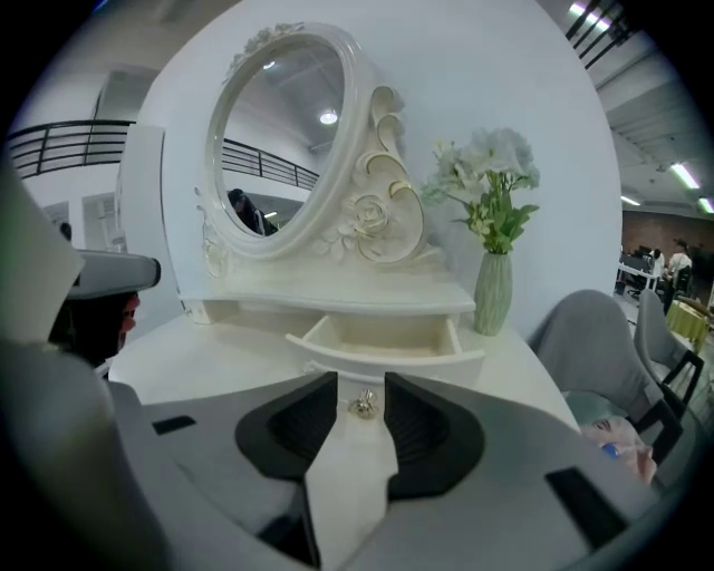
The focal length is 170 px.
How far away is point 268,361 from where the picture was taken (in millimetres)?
235

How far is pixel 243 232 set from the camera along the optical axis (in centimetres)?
38.2

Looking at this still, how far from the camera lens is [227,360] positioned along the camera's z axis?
0.775 ft

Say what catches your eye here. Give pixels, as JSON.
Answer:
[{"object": "drawer", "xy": [384, 334]}, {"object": "oval mirror", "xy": [279, 146]}, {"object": "desk", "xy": [189, 358]}]

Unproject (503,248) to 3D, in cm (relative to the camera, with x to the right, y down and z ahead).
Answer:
(18.5, -5.0, 17.5)

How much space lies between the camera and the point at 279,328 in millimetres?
333

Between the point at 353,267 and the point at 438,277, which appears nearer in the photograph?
the point at 438,277

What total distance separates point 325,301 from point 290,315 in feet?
0.736

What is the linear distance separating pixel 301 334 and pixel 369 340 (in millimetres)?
145

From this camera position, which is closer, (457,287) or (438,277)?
(457,287)

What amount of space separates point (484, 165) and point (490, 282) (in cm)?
15.4

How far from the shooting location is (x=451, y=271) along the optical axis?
260 millimetres

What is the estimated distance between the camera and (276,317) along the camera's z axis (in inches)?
15.17

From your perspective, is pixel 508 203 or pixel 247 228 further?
pixel 247 228

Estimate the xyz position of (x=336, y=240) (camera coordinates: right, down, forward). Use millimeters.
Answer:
(-42, -87, 304)

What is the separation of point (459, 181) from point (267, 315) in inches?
18.40

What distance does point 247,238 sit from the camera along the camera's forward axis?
14.66 inches

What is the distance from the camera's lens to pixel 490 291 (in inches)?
8.07
